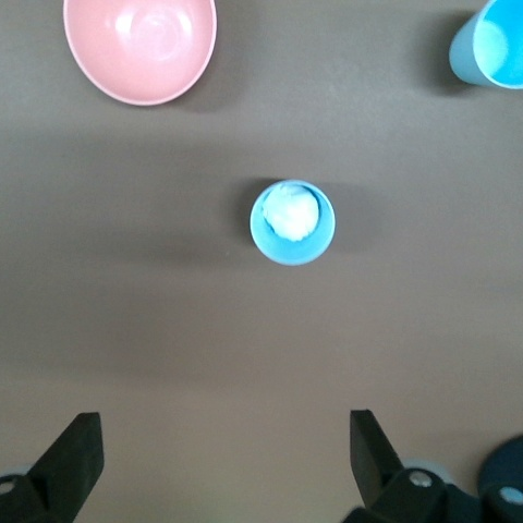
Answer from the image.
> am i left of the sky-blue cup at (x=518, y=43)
Yes
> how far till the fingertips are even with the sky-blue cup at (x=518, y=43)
23.7 cm
